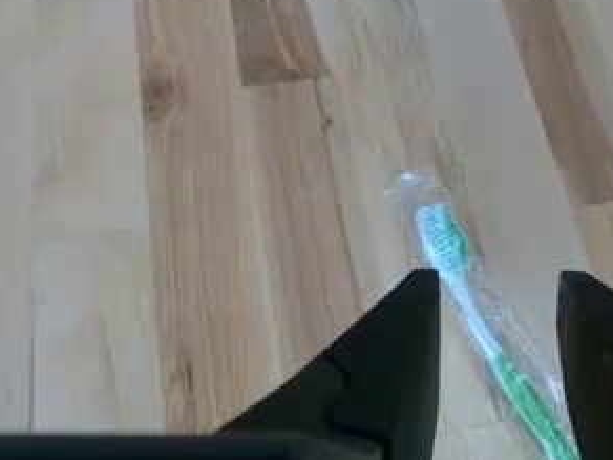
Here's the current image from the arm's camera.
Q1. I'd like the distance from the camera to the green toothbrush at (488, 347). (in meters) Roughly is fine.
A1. Roughly 0.26 meters.

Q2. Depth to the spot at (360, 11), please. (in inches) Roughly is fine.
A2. 13 inches.

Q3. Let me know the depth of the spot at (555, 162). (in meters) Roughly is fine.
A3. The spot at (555, 162) sits about 0.29 meters away.

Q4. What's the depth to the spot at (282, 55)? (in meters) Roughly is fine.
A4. That's 0.32 meters.

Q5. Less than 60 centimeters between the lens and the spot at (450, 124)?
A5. Yep.

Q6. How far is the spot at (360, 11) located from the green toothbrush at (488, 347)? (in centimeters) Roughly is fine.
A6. approx 17 centimeters

